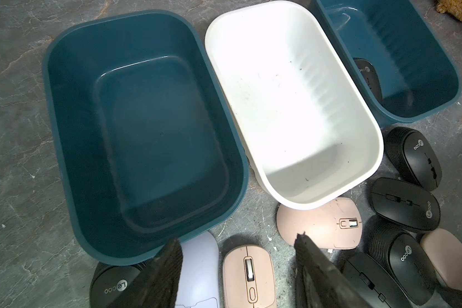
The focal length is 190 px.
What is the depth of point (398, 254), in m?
0.23
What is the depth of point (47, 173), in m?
0.23
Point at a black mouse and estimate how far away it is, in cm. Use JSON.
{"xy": [408, 205], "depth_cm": 25.2}
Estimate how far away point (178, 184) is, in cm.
23.7
